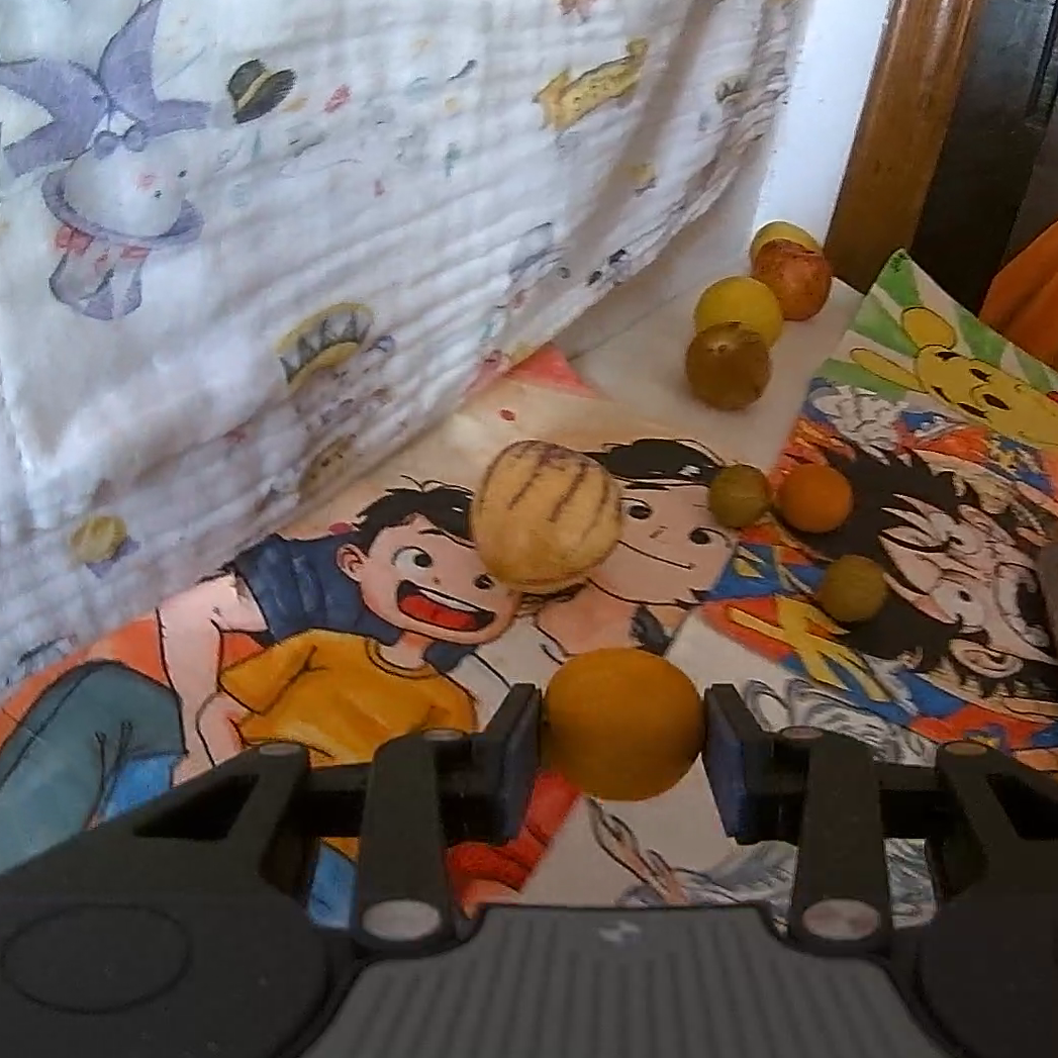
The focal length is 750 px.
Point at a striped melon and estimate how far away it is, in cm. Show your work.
Pixel: (544, 517)
Edge pixels: (495, 579), (590, 457)
Span in the image = sqrt((590 - 495)**2 + (579 - 457)**2) = 155 px
Physical span ~ 5.1 cm
Distance = focal length * physical span / span in the image = 750 * 5.1 / 155 = 24.7 cm
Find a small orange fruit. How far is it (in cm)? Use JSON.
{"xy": [622, 722], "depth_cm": 13.0}
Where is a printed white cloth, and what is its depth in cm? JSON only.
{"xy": [260, 151], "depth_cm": 13.9}
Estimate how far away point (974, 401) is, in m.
0.51
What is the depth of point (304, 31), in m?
0.13
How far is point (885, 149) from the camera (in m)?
0.56
